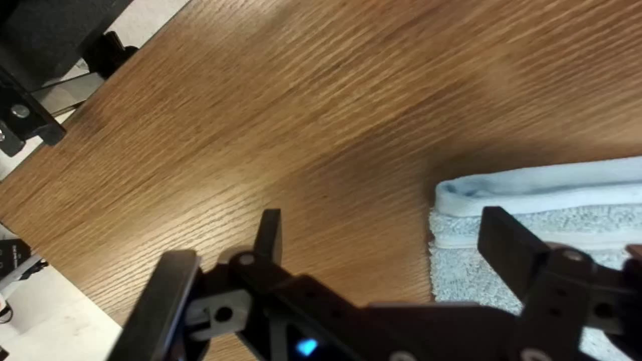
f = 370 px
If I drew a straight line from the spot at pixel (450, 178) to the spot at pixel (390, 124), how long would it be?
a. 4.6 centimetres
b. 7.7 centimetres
a. 4.6 centimetres
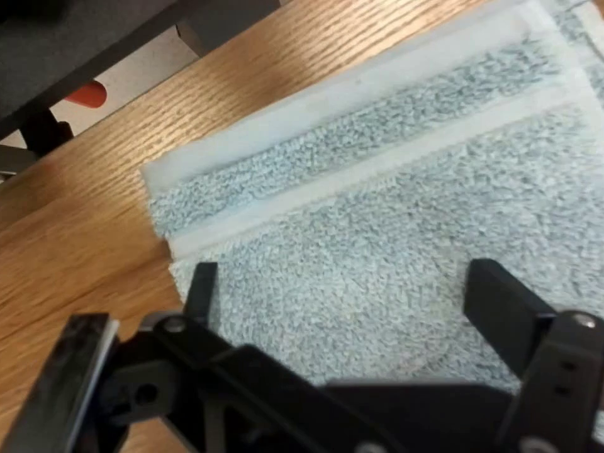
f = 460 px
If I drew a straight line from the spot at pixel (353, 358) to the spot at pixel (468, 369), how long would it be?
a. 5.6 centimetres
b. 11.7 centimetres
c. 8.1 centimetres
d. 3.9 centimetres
d. 3.9 centimetres
